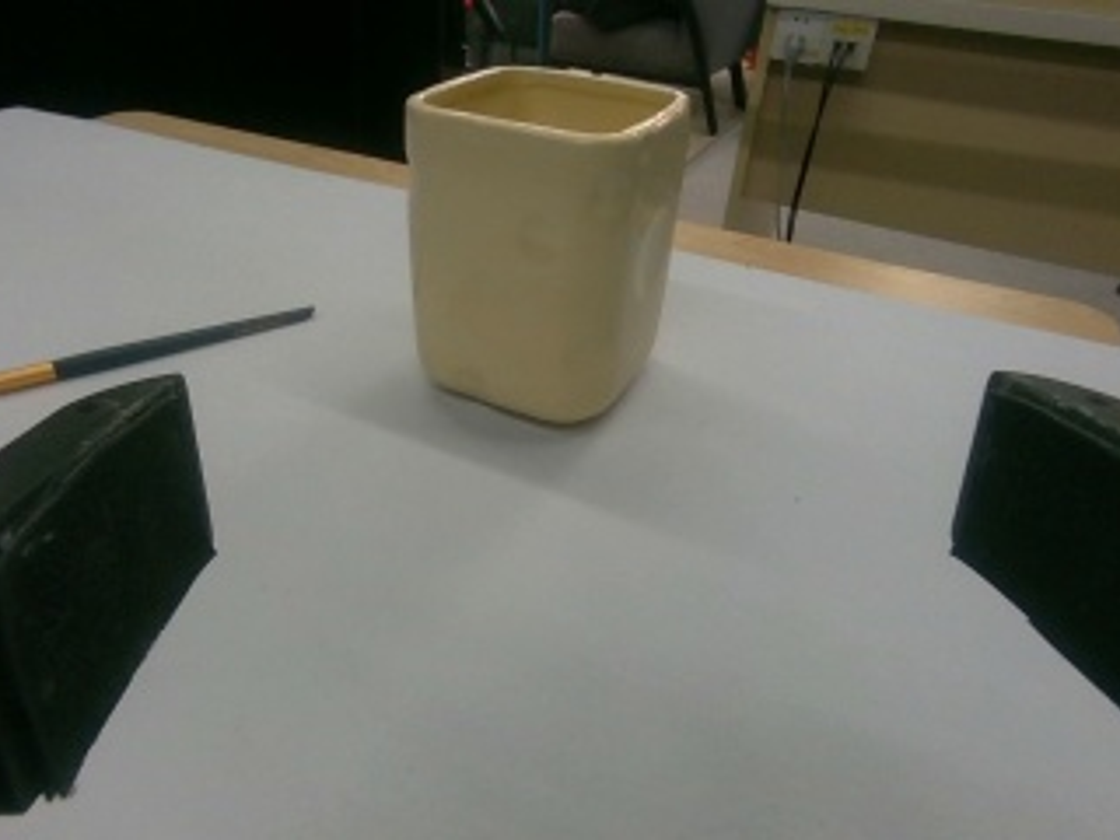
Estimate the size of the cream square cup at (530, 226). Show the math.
Real size ≈ 13.4 cm
Edge pixels: (500, 408), (557, 70)
Apparent size = sqrt((557 - 500)^2 + (408 - 70)^2) = 343 px
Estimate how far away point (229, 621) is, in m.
0.213
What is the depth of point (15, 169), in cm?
51.2
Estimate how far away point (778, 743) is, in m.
0.187
